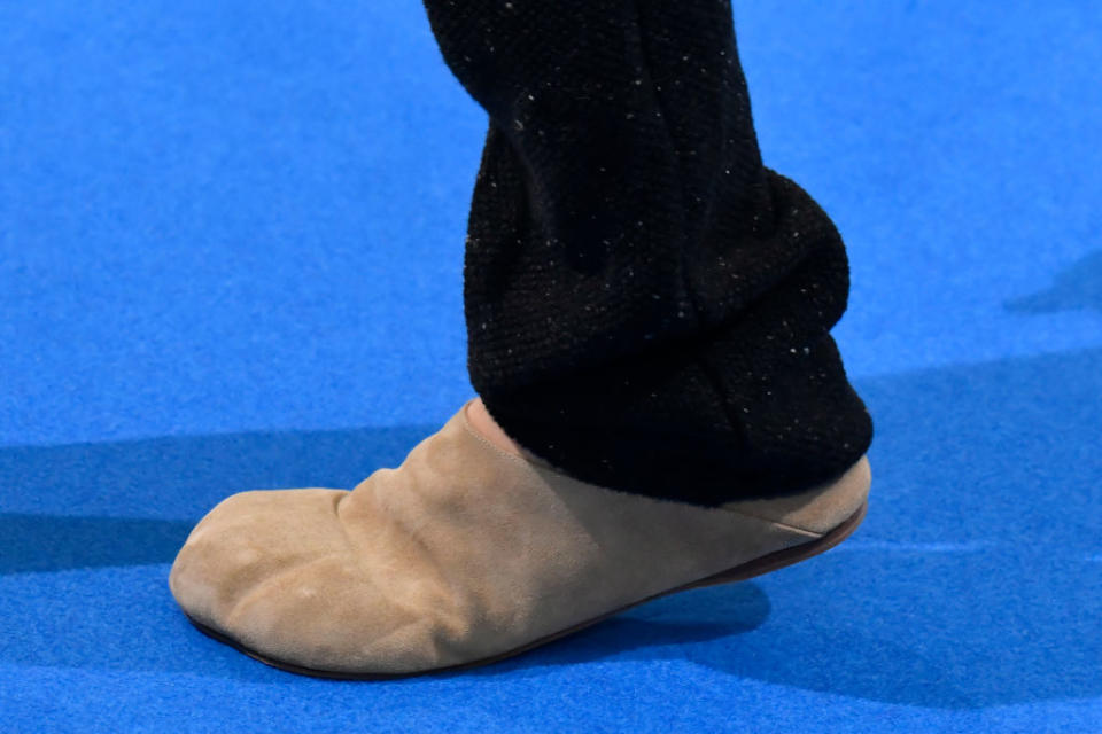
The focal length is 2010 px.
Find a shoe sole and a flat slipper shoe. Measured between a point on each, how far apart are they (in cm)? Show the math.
Shoe sole: at (707, 582), depth ≈ 80.8 cm
Flat slipper shoe: at (473, 559), depth ≈ 78.8 cm
Difference across the image ≈ 9.4 cm
Depth difference = 80.8 − 78.8 = 2.0 cm
Straight-line distance = √(difference across the image² + depth difference²) = √(9.4² + 2.0²) = 9.6 cm
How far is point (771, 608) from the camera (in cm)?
85.8
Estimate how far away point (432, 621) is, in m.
0.78
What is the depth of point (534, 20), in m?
0.71
